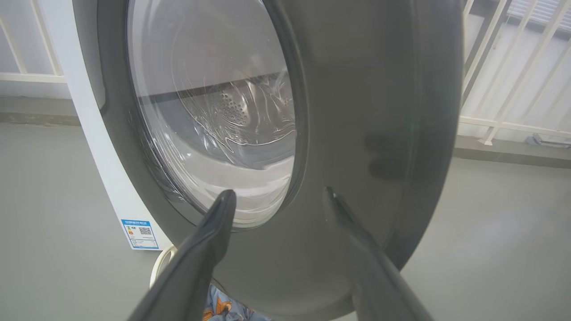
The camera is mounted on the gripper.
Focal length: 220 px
Query: Find out if pixel (x=479, y=295) is farther than 250 mm from the camera
True or false?
Result: true
Query: does the camera sit more than 700 mm from pixel (x=491, y=115)
True or false?
Result: true
Query: What's the 3D distance pixel (x=507, y=174) to pixel (x=479, y=295)?
Result: That's roughly 963 mm.
